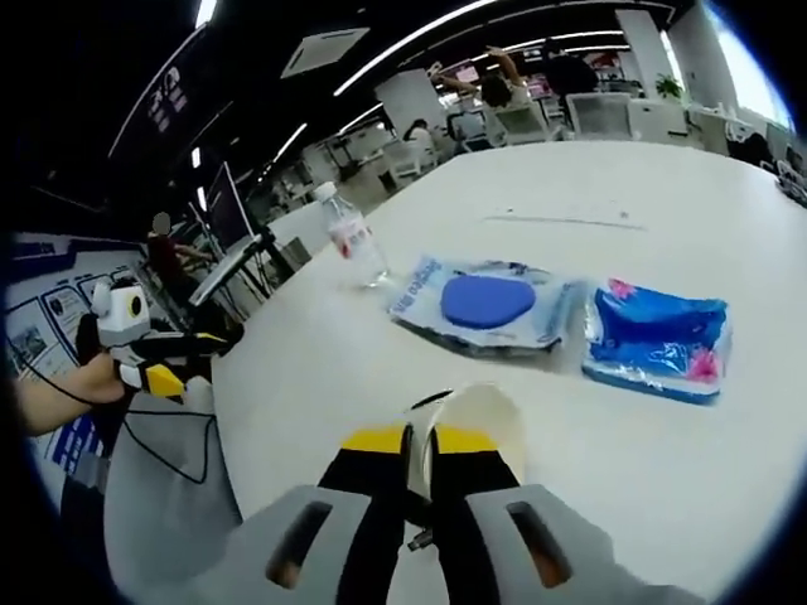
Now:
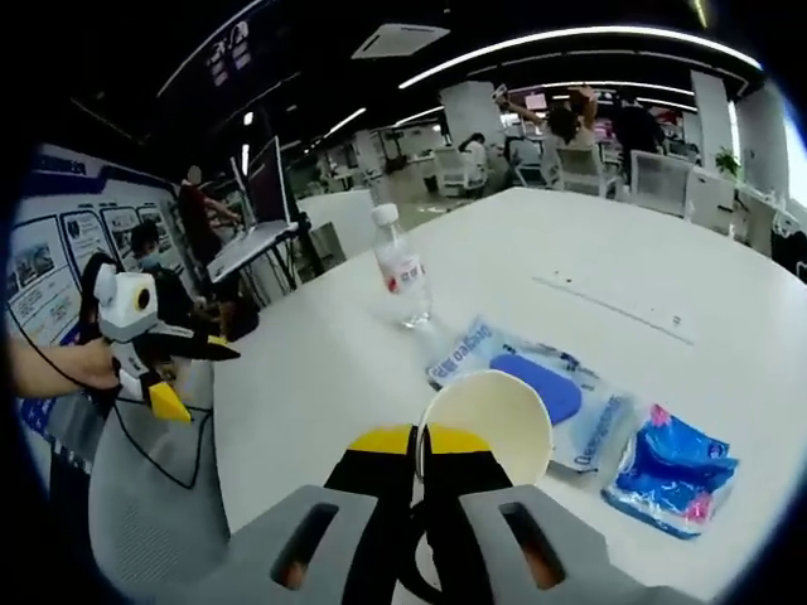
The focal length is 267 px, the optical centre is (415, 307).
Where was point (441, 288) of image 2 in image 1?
[396, 249]
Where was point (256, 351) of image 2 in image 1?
[246, 354]
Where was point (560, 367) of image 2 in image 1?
[509, 274]
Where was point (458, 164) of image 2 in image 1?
[406, 153]
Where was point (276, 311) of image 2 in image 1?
[257, 316]
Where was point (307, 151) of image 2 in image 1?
[260, 180]
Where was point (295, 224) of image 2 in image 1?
[259, 236]
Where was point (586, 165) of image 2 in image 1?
[528, 122]
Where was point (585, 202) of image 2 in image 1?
[526, 148]
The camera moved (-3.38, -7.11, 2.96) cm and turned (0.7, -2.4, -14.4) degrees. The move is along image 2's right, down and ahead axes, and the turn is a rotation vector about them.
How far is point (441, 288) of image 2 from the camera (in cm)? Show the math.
In image 1: (396, 249)
Lens distortion: small
Corrected for the turn = (396, 249) rotated by (-0.7, 2.4, 14.4) degrees = (422, 251)
Parallax in y = 251 - 288 = -37 px
Pixels from centre = 251 - 307 = -56 px
Depth = (focal length * move down - pixels from centre * move ahead) / parallax = (267 * (-7.11) - (-56) * 2.96) / (-37) = (-1898.37 - (-165.76)) / (-37) = -1732.61 / (-37) = 46.8 cm
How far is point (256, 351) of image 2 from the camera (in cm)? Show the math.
In image 1: (246, 354)
Lens distortion: too large to triangulate
Depth ≈ 44.8 cm
